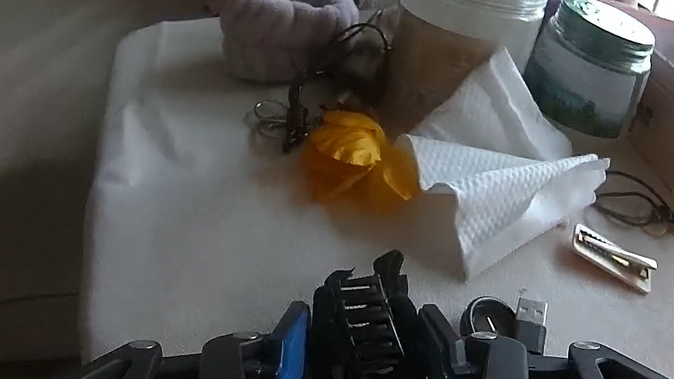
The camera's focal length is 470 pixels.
check: width of the yellow fabric flower at pixel <347, 153> < 10 cm? Yes or no?
Yes

What distance separates the green-lidded painted jar at pixel <588, 68> from the camera? No need to be exact. Answer in a sentence.
From the viewpoint of this photo, the green-lidded painted jar at pixel <588, 68> is 24 cm away.

Tell me how far it is between the green-lidded painted jar at pixel <588, 68> and the yellow fabric flower at pixel <347, 153>. No need to be exact. Reply in plain English.
Straight-line distance, the green-lidded painted jar at pixel <588, 68> to the yellow fabric flower at pixel <347, 153>: 15 cm.

